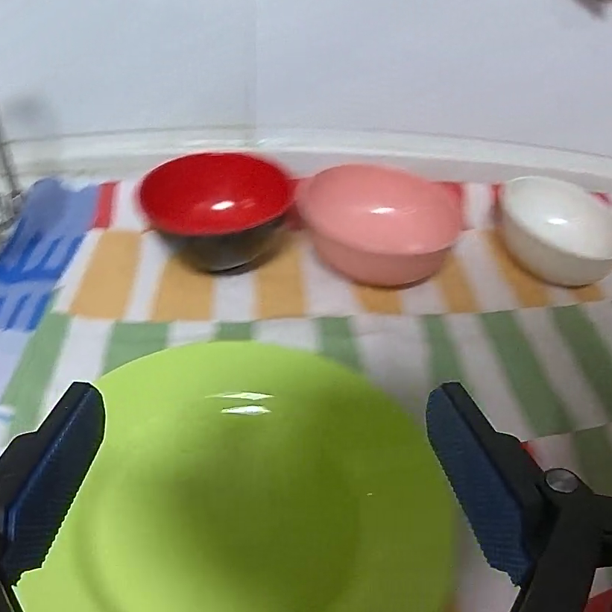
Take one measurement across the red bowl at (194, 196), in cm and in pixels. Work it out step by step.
Actual span ≈ 11.6 cm
Edges: (138, 198), (292, 189)
Span in the image = √((292 - 138)² + (198 - 189)²) = 154 px
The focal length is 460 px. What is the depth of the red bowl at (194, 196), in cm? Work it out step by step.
Distance = focal length × actual span / span in the image = 460 × 11.6 / 154 = 34.6 cm
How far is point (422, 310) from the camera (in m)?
0.316
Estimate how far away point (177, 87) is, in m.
0.404
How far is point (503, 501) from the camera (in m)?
0.066
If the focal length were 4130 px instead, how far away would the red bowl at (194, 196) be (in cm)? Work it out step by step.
Distance = focal length × actual span / span in the image = 4130 × 11.6 / 154 = 311.1 cm
